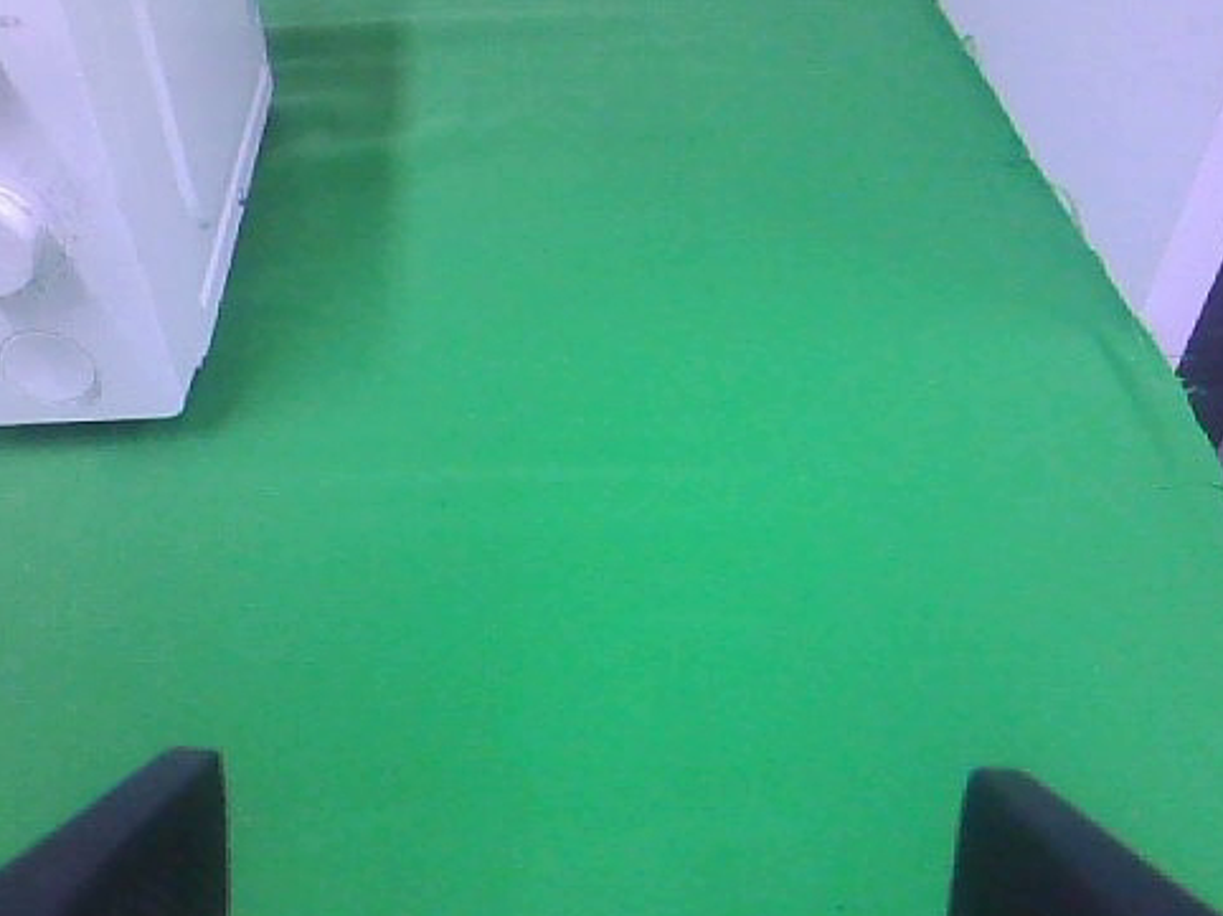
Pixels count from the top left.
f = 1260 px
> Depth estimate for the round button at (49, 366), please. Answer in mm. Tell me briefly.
From where the picture was taken, the round button at (49, 366) is about 498 mm away.
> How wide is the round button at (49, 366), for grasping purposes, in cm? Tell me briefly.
The real-world width of the round button at (49, 366) is close to 3.5 cm.
